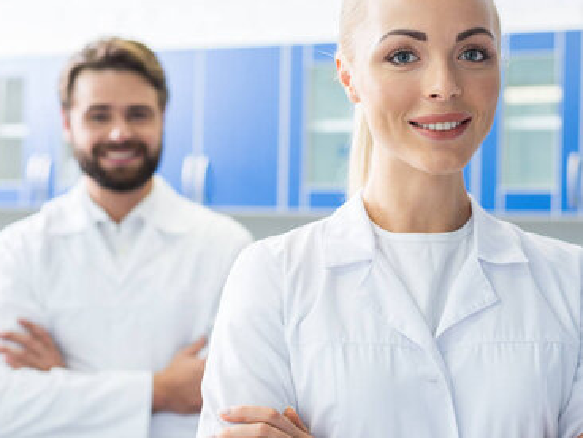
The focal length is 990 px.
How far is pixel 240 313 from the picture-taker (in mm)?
1394

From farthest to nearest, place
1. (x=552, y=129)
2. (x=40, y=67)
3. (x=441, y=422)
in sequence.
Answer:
(x=40, y=67) > (x=552, y=129) > (x=441, y=422)

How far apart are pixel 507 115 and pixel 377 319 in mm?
1909

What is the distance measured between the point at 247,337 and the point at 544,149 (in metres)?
1.93

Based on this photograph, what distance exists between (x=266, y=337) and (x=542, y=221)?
231cm

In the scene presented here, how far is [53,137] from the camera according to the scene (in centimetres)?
384

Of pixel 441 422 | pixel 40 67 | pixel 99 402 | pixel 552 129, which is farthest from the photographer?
pixel 40 67

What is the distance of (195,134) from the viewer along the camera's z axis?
11.8ft

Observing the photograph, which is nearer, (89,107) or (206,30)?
(89,107)

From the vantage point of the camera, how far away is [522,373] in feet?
4.36

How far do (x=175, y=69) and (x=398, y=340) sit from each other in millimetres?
2473

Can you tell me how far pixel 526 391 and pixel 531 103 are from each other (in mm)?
1918

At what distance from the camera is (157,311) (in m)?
2.26

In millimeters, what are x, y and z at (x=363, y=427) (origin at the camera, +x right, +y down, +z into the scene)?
(97, 280, 1317)

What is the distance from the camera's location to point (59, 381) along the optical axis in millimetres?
2186

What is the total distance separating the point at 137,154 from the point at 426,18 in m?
1.14

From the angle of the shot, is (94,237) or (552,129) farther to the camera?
(552,129)

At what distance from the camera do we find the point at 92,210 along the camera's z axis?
7.73ft

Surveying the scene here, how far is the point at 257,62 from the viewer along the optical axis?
11.5 feet

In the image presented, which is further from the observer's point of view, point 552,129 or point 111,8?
point 111,8

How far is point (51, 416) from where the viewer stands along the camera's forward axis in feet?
7.09

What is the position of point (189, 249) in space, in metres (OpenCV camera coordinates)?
(-0.24, 0.07, 2.33)

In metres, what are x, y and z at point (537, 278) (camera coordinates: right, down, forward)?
(0.36, 0.09, 1.44)
